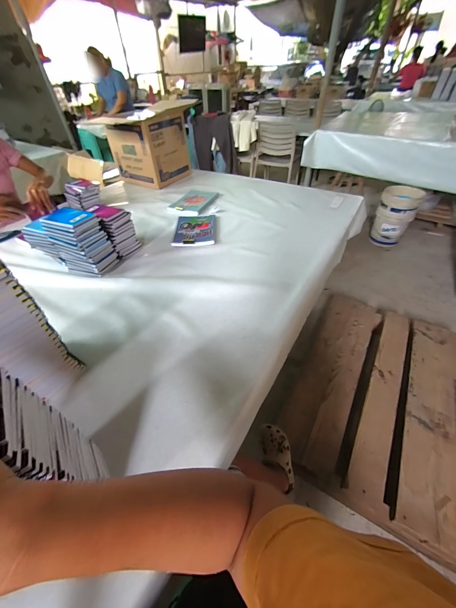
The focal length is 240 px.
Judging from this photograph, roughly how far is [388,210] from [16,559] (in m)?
2.599

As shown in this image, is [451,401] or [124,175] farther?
[124,175]

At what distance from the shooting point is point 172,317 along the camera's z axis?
60.8 centimetres

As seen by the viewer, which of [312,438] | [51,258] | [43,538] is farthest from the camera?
[312,438]

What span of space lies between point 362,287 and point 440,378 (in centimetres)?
85.9

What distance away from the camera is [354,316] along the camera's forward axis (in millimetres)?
1424

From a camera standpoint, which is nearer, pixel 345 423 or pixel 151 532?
pixel 151 532

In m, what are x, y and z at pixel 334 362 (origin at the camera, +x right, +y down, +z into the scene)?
(0.523, 0.291, 1.187)

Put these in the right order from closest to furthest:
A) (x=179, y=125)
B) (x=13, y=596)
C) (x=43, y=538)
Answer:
(x=43, y=538), (x=13, y=596), (x=179, y=125)

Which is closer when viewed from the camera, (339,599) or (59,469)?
(339,599)

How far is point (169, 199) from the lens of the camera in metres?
1.245

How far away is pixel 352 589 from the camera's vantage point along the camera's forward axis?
0.146 m

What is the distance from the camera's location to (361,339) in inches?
48.41

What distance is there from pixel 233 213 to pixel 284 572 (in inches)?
40.04

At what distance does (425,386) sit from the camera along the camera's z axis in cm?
106.7

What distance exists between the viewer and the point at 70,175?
6.156 ft

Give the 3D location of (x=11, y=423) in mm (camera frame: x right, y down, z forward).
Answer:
(-185, 103, 206)

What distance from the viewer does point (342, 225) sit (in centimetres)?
87.0

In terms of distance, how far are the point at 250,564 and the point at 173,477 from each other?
3.73 inches

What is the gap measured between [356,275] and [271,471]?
4.843 ft

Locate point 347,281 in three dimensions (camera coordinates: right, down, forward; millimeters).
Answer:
(904, -171, 1825)

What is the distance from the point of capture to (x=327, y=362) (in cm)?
120.1

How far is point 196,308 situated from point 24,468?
448 millimetres
